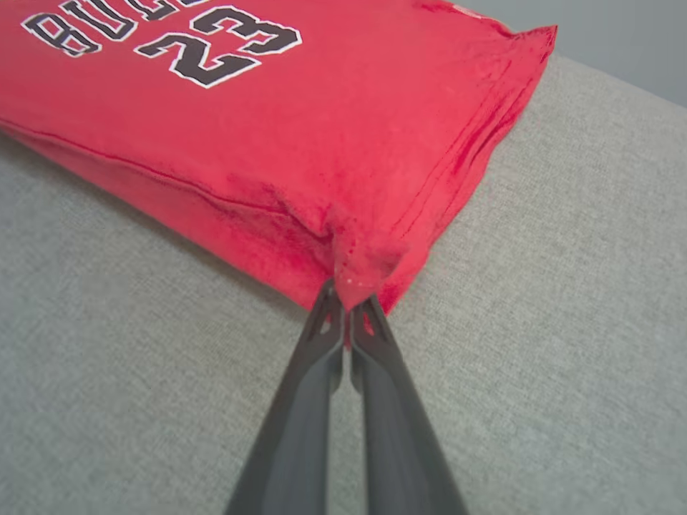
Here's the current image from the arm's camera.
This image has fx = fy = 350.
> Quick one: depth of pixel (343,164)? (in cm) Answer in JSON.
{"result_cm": 17.5}
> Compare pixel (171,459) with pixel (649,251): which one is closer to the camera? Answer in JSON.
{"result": "pixel (171,459)"}
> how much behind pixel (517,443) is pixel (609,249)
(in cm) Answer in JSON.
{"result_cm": 4.1}
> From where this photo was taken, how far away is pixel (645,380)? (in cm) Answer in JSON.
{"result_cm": 15.4}
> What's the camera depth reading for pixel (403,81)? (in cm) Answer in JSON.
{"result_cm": 20.8}
